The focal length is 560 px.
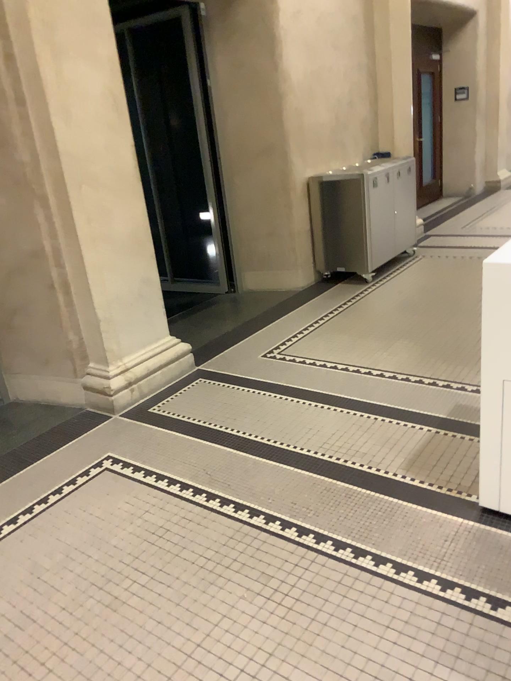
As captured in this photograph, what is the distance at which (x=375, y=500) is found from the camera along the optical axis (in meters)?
2.31

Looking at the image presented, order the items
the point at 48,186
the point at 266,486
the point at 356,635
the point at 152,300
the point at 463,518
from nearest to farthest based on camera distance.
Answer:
the point at 356,635 < the point at 463,518 < the point at 266,486 < the point at 48,186 < the point at 152,300

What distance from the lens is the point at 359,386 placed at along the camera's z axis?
3.27 m

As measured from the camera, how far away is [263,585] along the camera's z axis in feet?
6.43

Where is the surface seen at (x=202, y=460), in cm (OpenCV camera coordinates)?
(-26, 62, 277)

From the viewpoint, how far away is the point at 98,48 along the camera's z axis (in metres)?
3.08

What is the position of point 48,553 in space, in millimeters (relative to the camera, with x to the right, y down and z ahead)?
(-823, 879, 2252)

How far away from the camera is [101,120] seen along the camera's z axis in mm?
3148

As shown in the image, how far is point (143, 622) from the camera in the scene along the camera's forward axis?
187 centimetres

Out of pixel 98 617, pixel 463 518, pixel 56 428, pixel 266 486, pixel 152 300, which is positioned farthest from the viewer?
pixel 152 300

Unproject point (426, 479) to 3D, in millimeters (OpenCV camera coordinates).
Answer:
(728, 619, 2396)

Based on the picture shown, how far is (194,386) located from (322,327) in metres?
1.20

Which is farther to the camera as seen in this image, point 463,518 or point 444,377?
point 444,377

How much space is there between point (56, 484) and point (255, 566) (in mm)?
1163

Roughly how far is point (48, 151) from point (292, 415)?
1.91 m

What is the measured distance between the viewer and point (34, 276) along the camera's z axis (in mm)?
3301

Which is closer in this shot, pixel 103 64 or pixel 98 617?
pixel 98 617

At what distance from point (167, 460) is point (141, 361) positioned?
0.93 m

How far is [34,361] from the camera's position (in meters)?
3.55

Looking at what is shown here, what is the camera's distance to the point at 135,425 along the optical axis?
3182 millimetres

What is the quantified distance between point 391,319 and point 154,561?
8.86 ft

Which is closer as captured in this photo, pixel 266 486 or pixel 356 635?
pixel 356 635

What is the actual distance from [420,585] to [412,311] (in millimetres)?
2741
